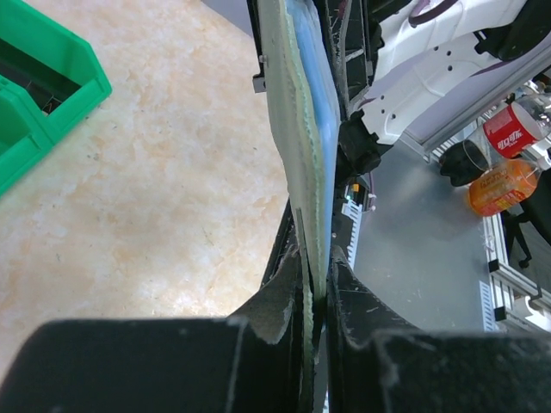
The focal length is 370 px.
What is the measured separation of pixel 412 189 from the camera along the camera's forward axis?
82.4cm

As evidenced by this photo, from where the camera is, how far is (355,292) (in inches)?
3.68

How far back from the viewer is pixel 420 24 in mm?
352

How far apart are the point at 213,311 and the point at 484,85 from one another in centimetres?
74.2

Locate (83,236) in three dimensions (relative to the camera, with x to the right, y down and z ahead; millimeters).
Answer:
(-216, 34, 446)

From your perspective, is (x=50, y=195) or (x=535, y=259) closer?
(x=50, y=195)

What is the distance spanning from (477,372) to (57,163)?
0.53m

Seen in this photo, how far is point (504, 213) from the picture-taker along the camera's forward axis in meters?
2.62

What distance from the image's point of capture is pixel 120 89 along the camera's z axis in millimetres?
569

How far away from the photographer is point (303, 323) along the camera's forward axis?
9.9 cm

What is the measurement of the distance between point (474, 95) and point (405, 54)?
54.8 centimetres

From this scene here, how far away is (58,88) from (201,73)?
0.24 metres

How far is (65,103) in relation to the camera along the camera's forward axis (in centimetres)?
46.0

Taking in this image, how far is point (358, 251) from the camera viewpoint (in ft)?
2.13

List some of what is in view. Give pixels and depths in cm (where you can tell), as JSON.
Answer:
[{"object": "green bin", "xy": [23, 85]}, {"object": "holder", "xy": [304, 129], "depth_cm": 8.8}]

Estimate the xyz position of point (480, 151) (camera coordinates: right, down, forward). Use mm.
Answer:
(516, -138, 882)

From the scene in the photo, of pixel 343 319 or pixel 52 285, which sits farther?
pixel 52 285

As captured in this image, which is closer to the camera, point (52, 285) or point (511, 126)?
point (52, 285)
